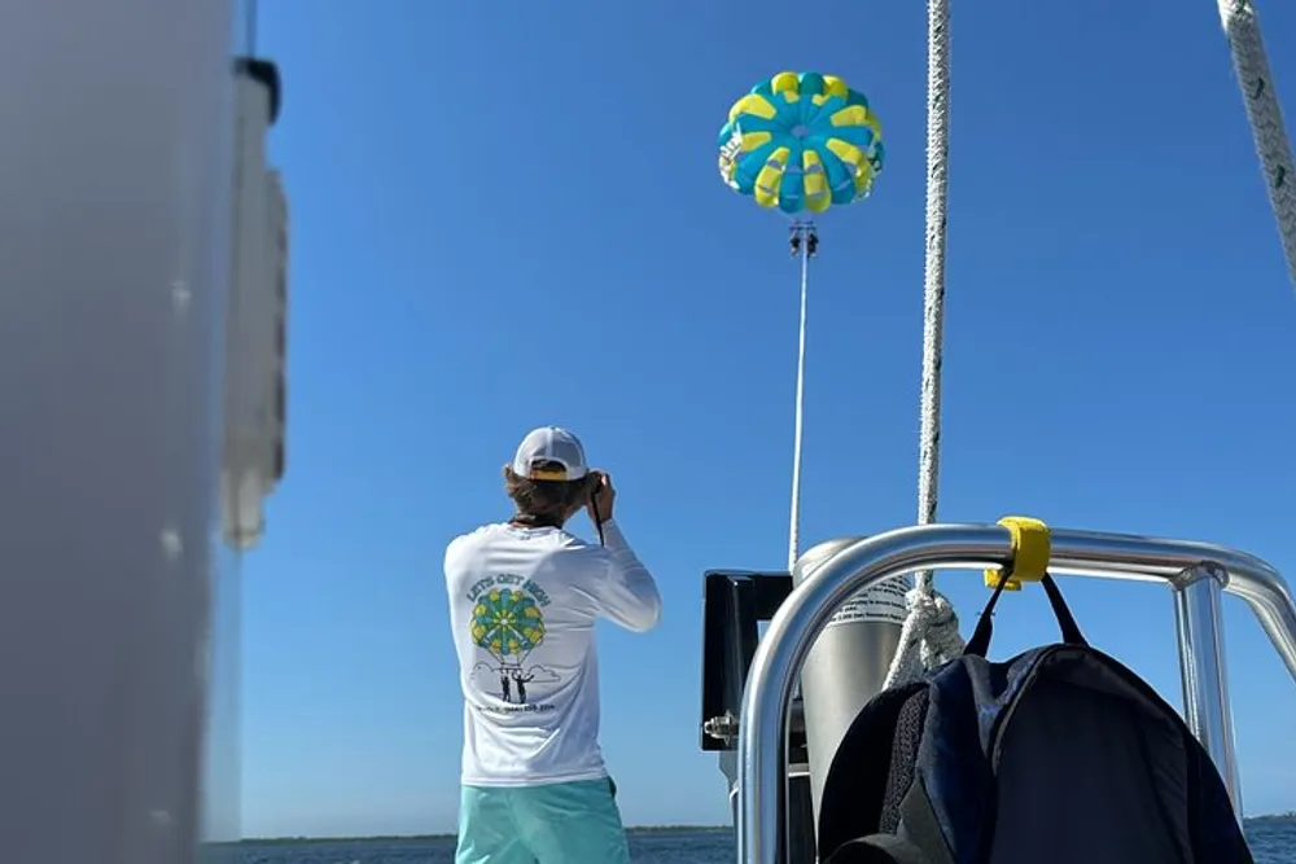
Please tell me the depth of pixel [1202, 693] as seen from the camera.

10.8ft

The white baseball cap @ [550, 452] or the silver cylinder @ [846, 662], farther from camera?

the white baseball cap

which one closer to camera, the white long sleeve shirt @ [537, 645] or pixel [195, 175]?

pixel [195, 175]

